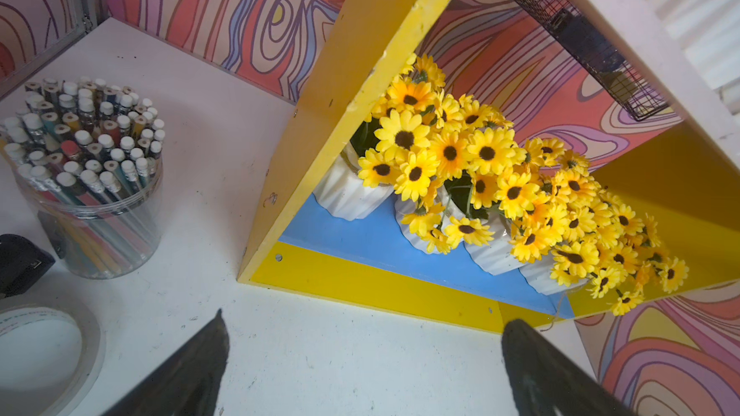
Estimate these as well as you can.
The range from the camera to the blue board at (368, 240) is 319 millimeters.
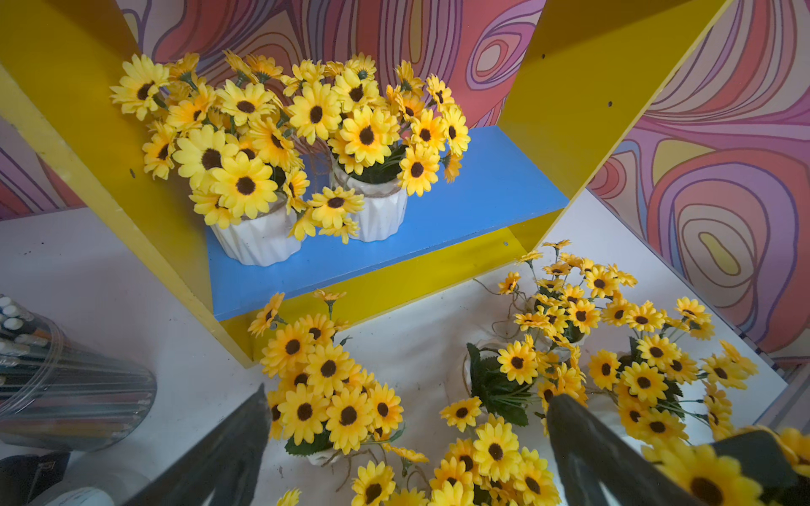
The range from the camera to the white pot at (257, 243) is 268 millimeters.
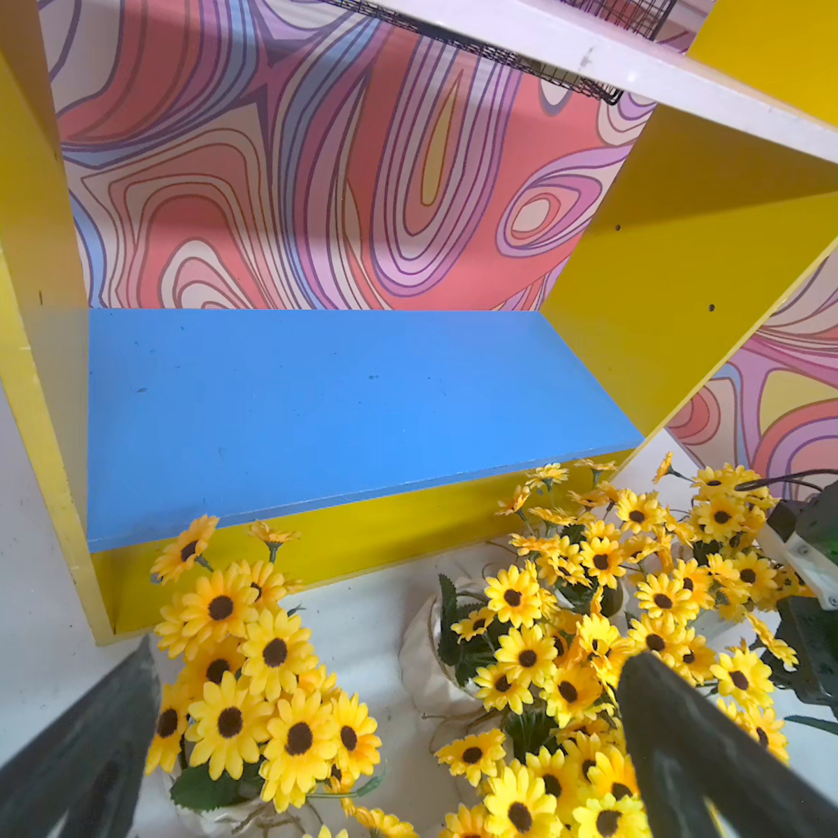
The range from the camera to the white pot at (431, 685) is 364 millimeters.
